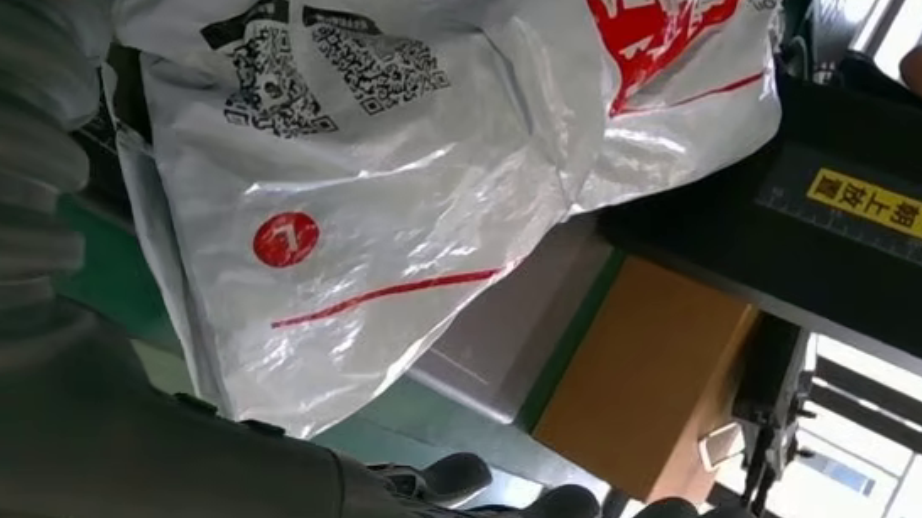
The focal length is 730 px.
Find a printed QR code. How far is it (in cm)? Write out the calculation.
Position in the image: (271, 105)
Edges: (241, 42), (288, 137)
Apparent size = sqrt((288 - 241)**2 + (137 - 42)**2) = 106 px
True size ~ 2.7 cm
Depth = focal length * true size / apparent size = 730 * 2.7 / 106 = 18.6 cm
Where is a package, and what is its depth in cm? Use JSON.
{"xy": [439, 76], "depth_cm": 22.9}
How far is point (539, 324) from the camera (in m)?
0.501
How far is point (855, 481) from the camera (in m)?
2.812
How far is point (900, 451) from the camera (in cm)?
279.9
